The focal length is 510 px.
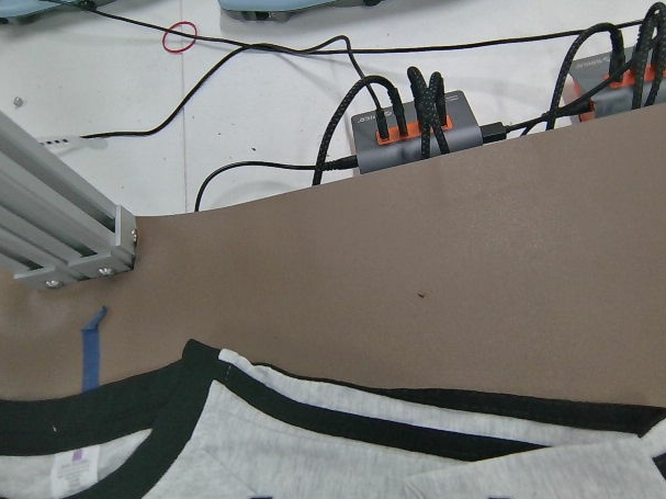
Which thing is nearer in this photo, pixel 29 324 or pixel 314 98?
pixel 29 324

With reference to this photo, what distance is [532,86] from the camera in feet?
1.371

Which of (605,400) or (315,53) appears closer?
(605,400)

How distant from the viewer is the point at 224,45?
1.674 ft

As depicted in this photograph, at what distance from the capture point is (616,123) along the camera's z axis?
279mm

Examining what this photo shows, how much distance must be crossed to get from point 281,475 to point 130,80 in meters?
0.434

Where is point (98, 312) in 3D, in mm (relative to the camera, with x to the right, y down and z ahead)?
(-135, 36, 293)

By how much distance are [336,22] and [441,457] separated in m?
0.413

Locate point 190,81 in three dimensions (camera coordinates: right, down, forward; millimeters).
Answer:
(-141, -166, 500)

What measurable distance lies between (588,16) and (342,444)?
41.5 centimetres

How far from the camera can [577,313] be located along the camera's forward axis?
9.58 inches

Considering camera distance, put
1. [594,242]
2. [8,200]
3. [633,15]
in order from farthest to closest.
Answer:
[633,15], [594,242], [8,200]

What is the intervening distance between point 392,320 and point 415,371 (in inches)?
1.09

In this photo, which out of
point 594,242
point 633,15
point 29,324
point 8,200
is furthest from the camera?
point 633,15

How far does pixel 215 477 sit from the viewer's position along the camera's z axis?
0.802ft

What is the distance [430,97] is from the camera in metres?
0.314

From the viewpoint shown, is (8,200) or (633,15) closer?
(8,200)

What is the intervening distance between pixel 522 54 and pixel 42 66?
1.630 feet

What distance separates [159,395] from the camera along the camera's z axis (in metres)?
0.265

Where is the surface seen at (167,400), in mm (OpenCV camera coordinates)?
(-85, 78, 262)

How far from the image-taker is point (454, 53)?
44.9 centimetres

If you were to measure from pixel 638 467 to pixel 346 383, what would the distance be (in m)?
0.125

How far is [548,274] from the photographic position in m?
0.253
